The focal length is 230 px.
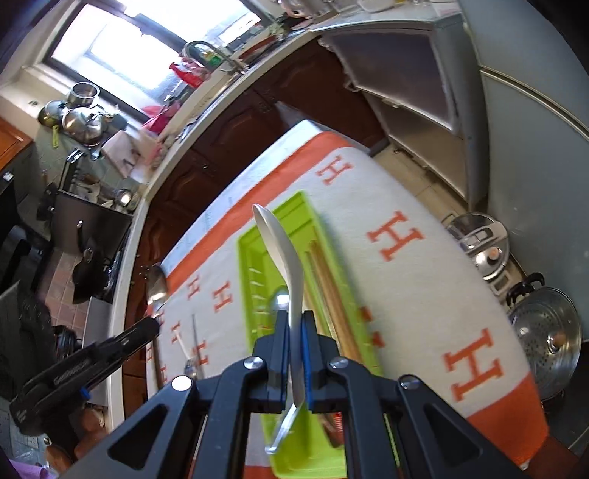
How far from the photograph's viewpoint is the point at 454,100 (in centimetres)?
37.1

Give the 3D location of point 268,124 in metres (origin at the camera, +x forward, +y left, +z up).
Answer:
(0.918, 0.113, 0.506)

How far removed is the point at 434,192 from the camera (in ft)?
2.77

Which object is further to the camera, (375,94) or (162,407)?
(375,94)

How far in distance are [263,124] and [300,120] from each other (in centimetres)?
15.9

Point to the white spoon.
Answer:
[282,253]

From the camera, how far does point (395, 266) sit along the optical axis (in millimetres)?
211

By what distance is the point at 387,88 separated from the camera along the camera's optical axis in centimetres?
62.3

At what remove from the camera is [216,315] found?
350 millimetres

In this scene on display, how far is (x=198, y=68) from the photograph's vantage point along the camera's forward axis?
1030mm

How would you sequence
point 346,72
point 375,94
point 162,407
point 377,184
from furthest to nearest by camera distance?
1. point 346,72
2. point 375,94
3. point 377,184
4. point 162,407

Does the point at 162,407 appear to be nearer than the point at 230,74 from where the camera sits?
Yes

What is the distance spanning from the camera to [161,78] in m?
1.58

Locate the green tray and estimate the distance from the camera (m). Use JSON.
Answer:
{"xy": [252, 269], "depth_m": 0.301}

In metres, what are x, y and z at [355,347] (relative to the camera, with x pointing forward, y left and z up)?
(0.191, -0.057, -0.099)

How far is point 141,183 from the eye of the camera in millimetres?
1054

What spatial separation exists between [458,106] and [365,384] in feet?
1.98

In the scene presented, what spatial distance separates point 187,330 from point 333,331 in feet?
1.02

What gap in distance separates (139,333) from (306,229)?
0.23 m
